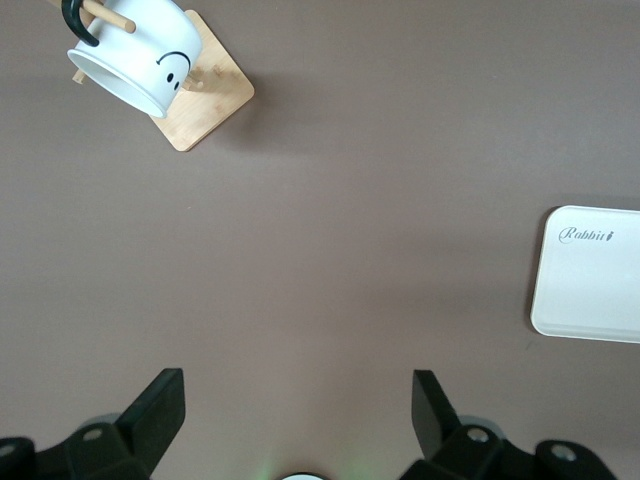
(1) To spot the cup handle at <70, 19> near the beginning of an edge-to-edge sweep of the photo, should the sweep begin at the left or right edge?
Solution: left
(2) If the camera were rotated 180 degrees about its viewing axis, would the white cup at <143, 65> appear to the left of the gripper?
Solution: no
(3) When laying out callouts, which side of the cup handle at <70, 19>, right or left, is farther from the gripper?
Solution: left
